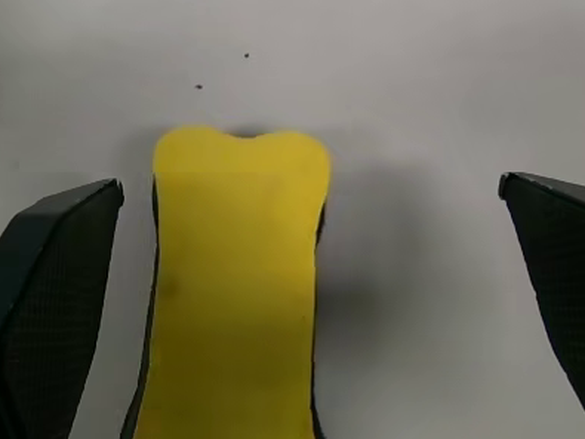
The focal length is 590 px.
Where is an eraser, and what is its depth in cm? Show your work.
Location: (233, 306)
Edges: (152, 310), (314, 319)
Span in the image = sqrt((314 - 152)**2 + (319 - 310)**2) = 162 px
Real span ~ 2.8 cm
Distance = focal length * real span / span in the image = 590 * 2.8 / 162 = 10.2 cm
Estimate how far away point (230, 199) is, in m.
0.109
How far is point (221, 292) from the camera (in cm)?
10.2
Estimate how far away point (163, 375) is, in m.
0.094
